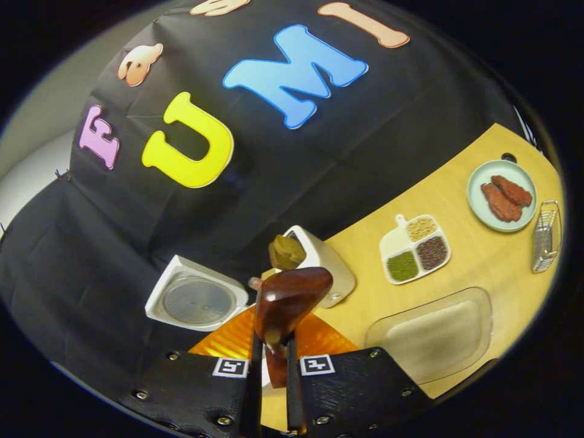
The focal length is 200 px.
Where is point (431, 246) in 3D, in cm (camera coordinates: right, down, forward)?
(31.6, 6.6, 34.9)

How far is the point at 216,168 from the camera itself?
0.54 metres

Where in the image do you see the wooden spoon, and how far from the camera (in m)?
[287,302], 0.072 m

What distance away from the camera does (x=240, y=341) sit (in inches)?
3.25

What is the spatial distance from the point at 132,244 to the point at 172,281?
650 millimetres

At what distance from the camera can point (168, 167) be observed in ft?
1.72

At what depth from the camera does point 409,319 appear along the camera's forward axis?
0.28 m

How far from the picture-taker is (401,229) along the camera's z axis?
1.471ft

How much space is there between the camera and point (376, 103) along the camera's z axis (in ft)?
1.39

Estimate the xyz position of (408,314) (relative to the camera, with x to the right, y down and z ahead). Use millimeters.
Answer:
(238, 209, 289)

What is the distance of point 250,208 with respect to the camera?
25.50 inches

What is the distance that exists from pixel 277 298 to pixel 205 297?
1.333 feet

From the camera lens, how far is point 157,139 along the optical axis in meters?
0.46

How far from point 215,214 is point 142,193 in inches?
12.46

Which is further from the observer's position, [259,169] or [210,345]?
[259,169]

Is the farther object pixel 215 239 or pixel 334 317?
pixel 215 239

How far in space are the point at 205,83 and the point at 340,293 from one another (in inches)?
29.05

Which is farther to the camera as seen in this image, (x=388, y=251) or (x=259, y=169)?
(x=259, y=169)
